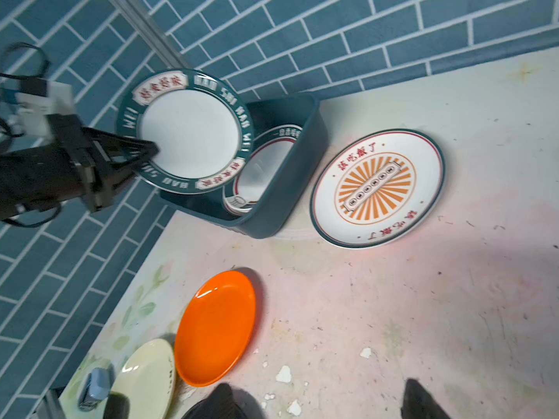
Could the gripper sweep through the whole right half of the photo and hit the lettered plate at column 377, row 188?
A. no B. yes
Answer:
B
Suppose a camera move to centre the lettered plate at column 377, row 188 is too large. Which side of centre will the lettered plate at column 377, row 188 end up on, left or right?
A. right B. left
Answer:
B
